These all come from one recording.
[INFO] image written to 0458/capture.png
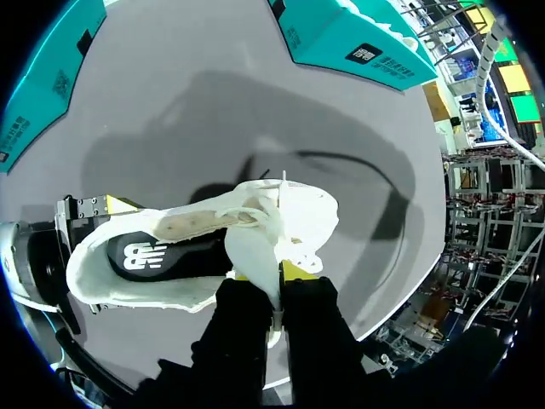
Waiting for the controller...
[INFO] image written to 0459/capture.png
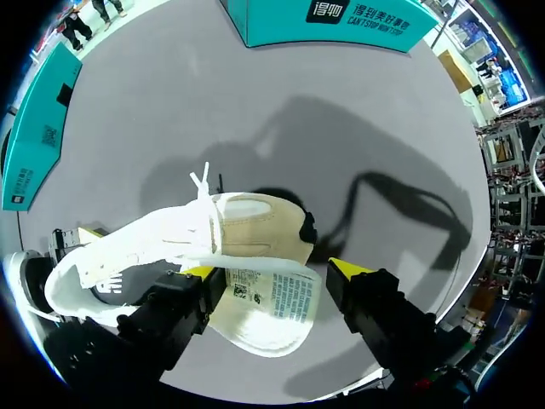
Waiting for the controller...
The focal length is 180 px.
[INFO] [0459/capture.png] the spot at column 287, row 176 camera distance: 7.3 inches
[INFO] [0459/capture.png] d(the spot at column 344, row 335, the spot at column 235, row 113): 12.5 inches
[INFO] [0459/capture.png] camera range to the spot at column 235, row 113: 7.1 inches
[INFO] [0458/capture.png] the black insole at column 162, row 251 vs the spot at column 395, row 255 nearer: the black insole at column 162, row 251
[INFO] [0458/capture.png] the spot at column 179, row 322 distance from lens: 7.3 inches
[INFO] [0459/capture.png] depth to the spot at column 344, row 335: 7.2 inches
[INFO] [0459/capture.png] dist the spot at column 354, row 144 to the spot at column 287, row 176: 3.7 inches
